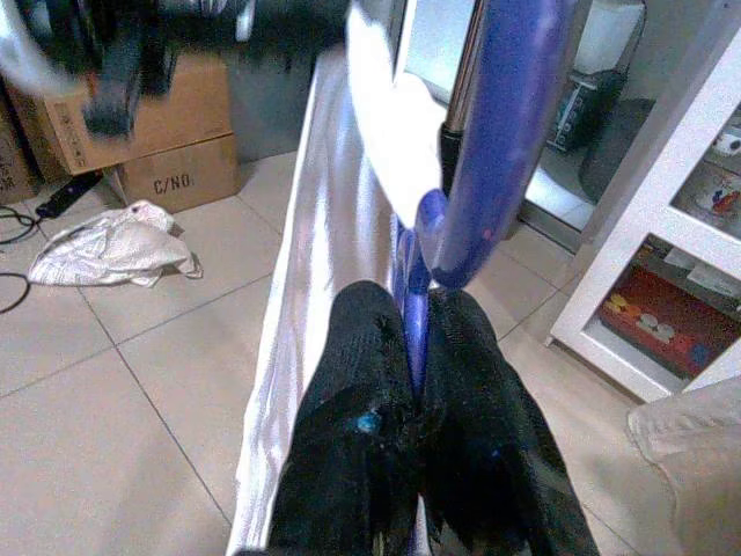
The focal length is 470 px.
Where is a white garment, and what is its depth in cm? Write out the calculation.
Pixel: (119, 246)
Edges: (31, 265), (176, 238)
Span in pixels = √((176 − 31)² + (265 − 238)²) = 147 px
Actual span ≈ 34.2 cm
Depth = focal length × actual span / span in pixels = 470 × 34.2 / 147 = 109.3 cm
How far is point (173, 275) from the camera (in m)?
1.18
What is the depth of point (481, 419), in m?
0.06
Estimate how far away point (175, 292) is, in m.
1.14
